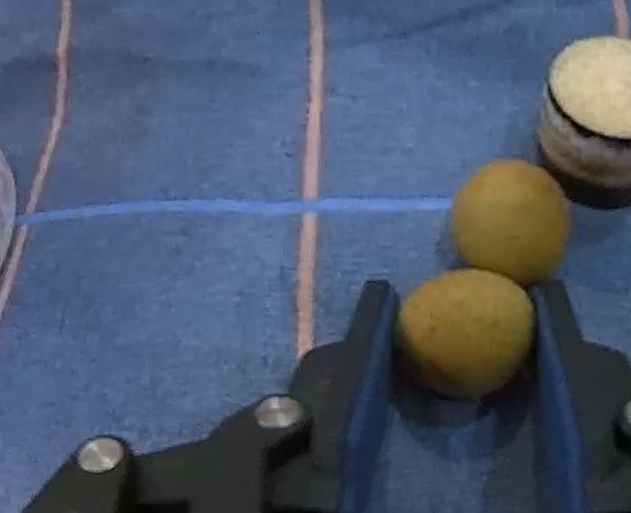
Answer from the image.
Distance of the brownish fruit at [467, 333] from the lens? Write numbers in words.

One hundred four millimetres

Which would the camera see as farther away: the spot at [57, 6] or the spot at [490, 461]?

The spot at [57, 6]

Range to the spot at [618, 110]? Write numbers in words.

One hundred seventeen millimetres

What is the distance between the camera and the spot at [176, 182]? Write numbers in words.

One hundred fifty-nine millimetres

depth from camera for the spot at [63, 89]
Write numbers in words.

One hundred eighty-three millimetres

